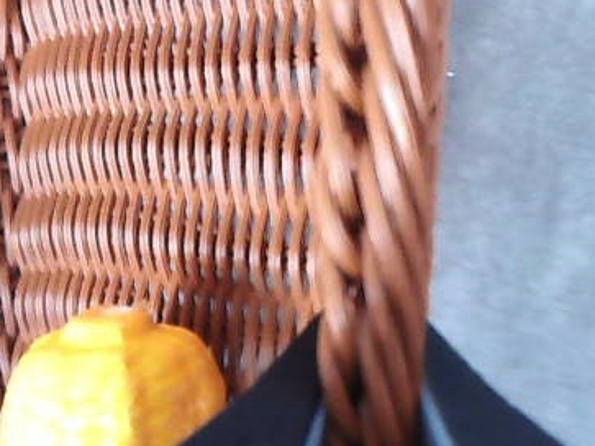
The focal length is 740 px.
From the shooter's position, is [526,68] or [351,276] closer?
[351,276]

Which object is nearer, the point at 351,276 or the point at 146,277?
the point at 351,276

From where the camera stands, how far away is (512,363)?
0.24 meters

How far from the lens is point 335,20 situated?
95 mm

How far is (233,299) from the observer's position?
189mm

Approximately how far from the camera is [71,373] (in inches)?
6.37

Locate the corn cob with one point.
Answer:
[112,384]

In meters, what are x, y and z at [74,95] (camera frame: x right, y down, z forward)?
(-0.065, -0.038, 0.226)

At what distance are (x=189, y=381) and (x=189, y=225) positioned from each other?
45mm

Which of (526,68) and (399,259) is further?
(526,68)

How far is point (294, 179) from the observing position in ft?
0.58

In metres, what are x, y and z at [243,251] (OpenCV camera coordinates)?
(-0.013, 0.007, 0.186)

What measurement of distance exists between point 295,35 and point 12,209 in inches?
4.90

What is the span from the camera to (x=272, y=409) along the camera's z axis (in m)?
0.09

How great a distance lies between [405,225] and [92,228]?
0.482 feet

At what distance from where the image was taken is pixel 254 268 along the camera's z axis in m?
0.18

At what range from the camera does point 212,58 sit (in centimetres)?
19.2

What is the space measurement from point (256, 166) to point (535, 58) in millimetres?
114
